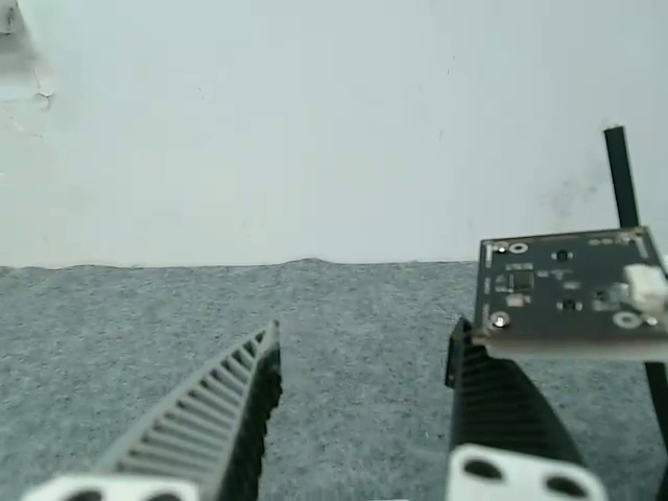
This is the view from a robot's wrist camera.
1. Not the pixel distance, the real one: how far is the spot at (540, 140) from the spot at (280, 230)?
0.247m
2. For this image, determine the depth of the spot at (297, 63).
0.388m
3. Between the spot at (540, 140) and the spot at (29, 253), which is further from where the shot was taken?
the spot at (29, 253)
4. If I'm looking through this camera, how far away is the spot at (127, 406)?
0.311m
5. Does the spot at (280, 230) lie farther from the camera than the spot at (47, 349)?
yes
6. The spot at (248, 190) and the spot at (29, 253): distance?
0.255m
